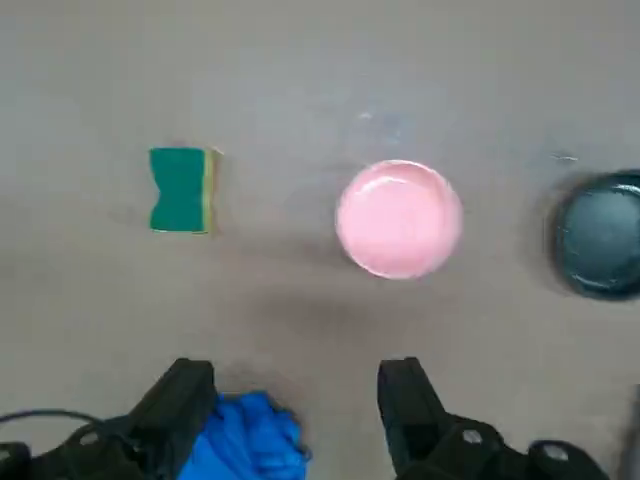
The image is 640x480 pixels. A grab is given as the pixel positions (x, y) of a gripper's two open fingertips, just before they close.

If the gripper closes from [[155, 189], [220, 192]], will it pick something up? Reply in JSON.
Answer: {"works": true}

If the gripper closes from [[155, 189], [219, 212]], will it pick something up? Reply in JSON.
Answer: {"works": true}

